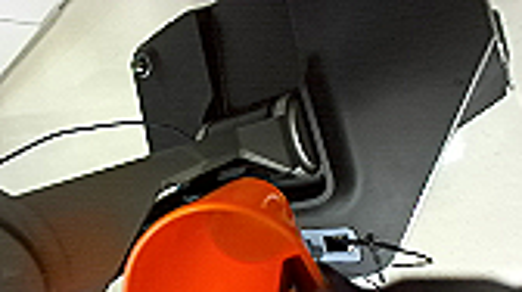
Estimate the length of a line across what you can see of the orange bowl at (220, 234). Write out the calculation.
Actual span ≈ 6.6 cm
Opposite edges: (144, 234), (299, 234)
Apparent span = 299 − 144 = 155 px
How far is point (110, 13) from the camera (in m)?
1.053
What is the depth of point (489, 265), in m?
0.615
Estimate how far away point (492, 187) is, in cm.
58.4
